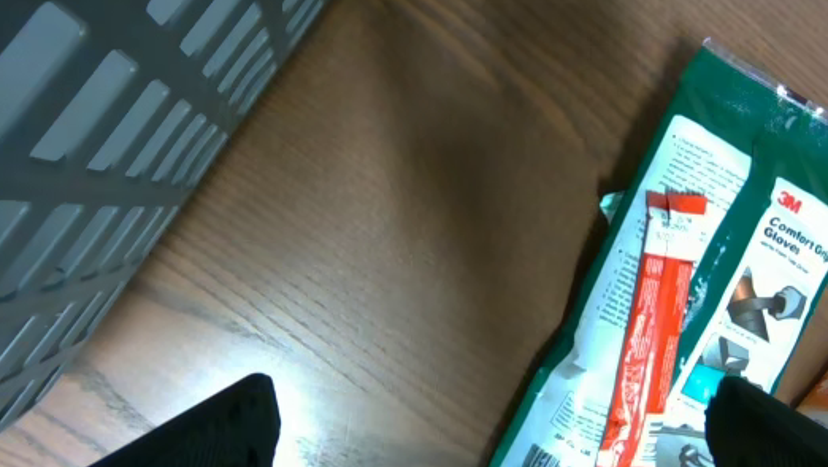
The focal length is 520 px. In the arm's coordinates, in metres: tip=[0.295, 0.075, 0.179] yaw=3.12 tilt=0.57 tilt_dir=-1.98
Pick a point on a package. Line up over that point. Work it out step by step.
Package: at (751, 150)
Spot straight below the gripper: (403, 306)
Error right in the picture ~ 0.178 m
Error up in the picture ~ 0.086 m
Picture right, in the arm's axes = (cos(yaw), sin(yaw)) = (cos(3.12), sin(3.12)) = (-1.000, 0.022)
Picture up, in the arm's axes = (-sin(yaw), cos(yaw)) = (-0.022, -1.000)
Move = error right * picture right + error up * picture up = 0.178 * (-1.000, 0.022) + 0.086 * (-0.022, -1.000) = (-0.180, -0.082) m
Goal = tip + move = (0.295, 0.075) + (-0.180, -0.082) = (0.115, -0.007) m
Length of the move = sqrt((-0.180)**2 + (-0.082)**2) = 0.198 m
Lined up before moving (within 0.02 m)? 0.198 >= 0.02, so no
